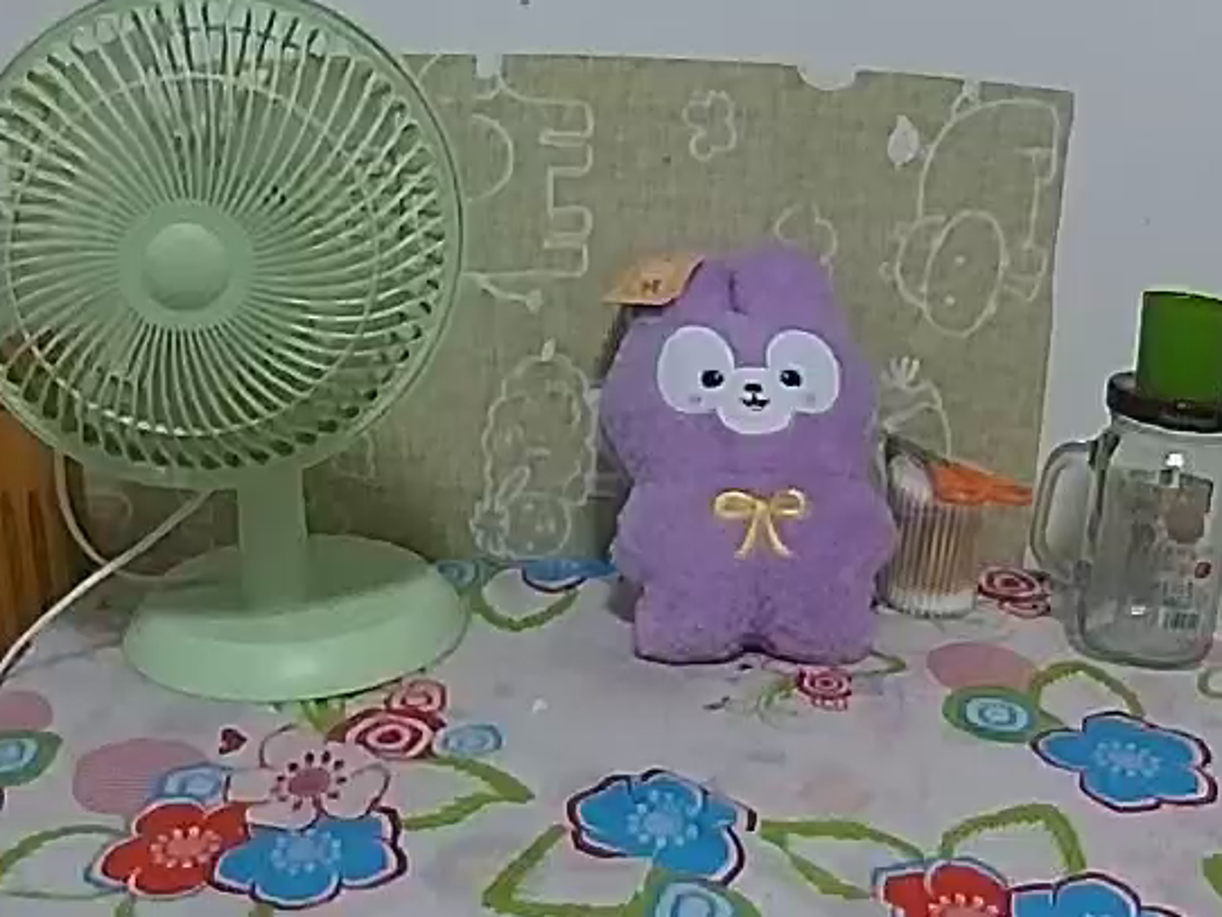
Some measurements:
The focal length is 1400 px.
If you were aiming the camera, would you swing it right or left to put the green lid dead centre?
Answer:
Right.
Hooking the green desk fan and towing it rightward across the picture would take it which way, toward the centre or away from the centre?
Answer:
Toward the centre.
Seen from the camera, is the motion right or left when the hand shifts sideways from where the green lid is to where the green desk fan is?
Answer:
Left.
